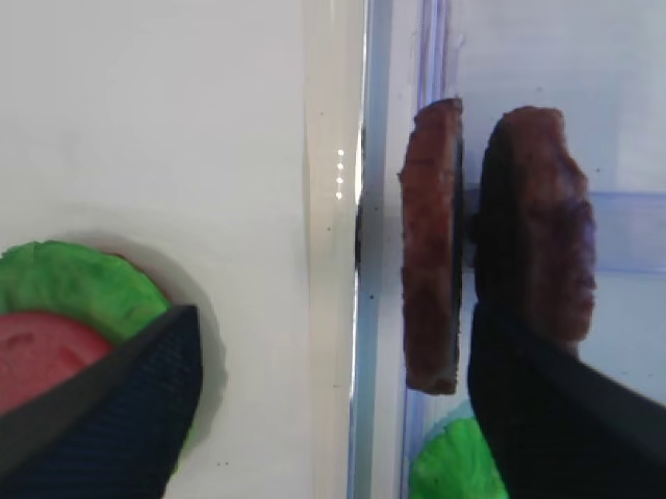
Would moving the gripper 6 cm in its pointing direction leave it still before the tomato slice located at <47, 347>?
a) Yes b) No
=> a
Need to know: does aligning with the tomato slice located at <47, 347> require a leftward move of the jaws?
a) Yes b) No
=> a
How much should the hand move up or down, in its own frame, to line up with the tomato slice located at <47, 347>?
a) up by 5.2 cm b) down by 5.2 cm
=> b
